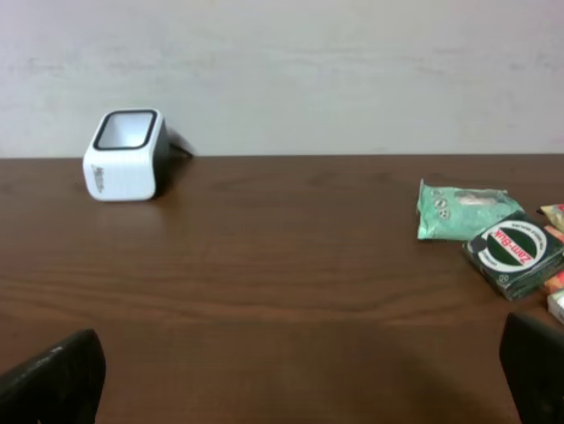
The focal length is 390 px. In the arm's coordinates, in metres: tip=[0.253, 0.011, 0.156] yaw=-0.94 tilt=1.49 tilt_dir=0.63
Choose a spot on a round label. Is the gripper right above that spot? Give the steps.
Round label: pixel (516, 239)
Spot straight below the gripper: below the image
Offset right in the image ≈ 0.199 m
Offset up in the image ≈ 0.232 m
Image right, in the arm's axes = (cos(yaw), sin(yaw)) = (cos(-0.94), sin(-0.94)) = (0.590, -0.808)
Image up, in the arm's axes = (-sin(yaw), cos(yaw)) = (0.808, 0.590)
Move = offset right × image right + offset up × image up = 0.199 × (0.590, -0.808) + 0.232 × (0.808, 0.590) = (0.305, -0.024) m
New position = tip + move = (0.253, 0.011) + (0.305, -0.024) = (0.558, -0.013) m
Length of the move = √(0.305² + (-0.024)²) = 0.306 m
Lined up (within 0.02 m)? 0.306 ≥ 0.02, so no
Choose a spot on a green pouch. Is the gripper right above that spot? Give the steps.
Green pouch: pixel (457, 210)
Spot straight below the gripper: below the image
Offset right in the image ≈ 0.168 m
Offset up in the image ≈ 0.295 m
Image right, in the arm's axes = (cos(yaw), sin(yaw)) = (cos(-0.94), sin(-0.94)) = (0.590, -0.808)
Image up, in the arm's axes = (-sin(yaw), cos(yaw)) = (0.808, 0.590)
Move = offset right × image right + offset up × image up = 0.168 × (0.590, -0.808) + 0.295 × (0.808, 0.590) = (0.337, 0.038) m
New position = tip + move = (0.253, 0.011) + (0.337, 0.038) = (0.590, 0.049) m
Length of the move = √(0.337² + 0.038²) = 0.339 m
Lined up (within 0.02 m)? 0.339 ≥ 0.02, so no
